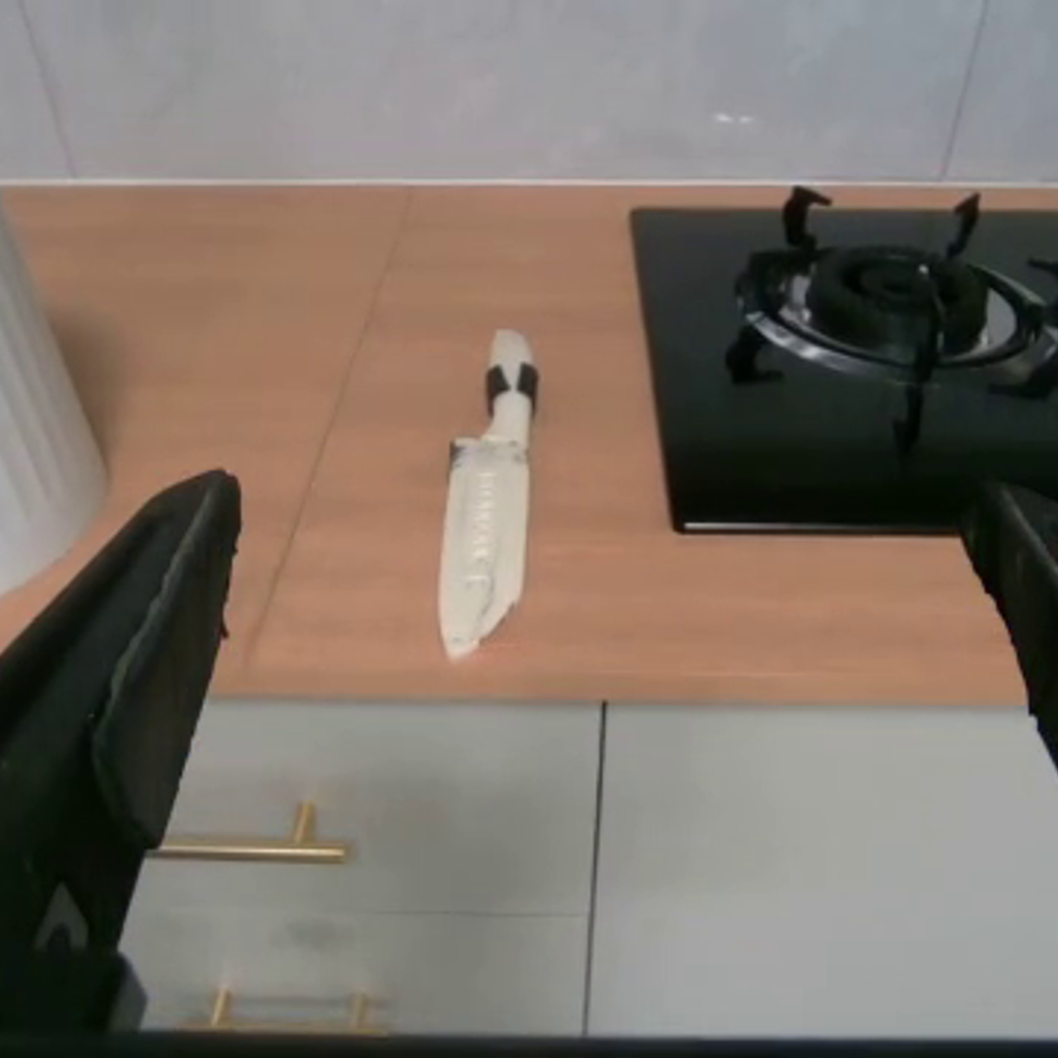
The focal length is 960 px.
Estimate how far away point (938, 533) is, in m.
0.481
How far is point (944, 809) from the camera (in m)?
0.466
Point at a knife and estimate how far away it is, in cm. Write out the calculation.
Position in the image: (489, 489)
Edge pixels: (452, 491), (528, 497)
Size in the image = √((528 - 452)² + (497 - 491)²) = 76 px
True size ≈ 4.0 cm
Depth = focal length · true size / size in the image = 960 · 4.0 / 76 = 50.5 cm
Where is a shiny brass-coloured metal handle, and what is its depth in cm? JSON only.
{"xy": [239, 850], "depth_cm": 49.9}
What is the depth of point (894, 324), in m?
0.615
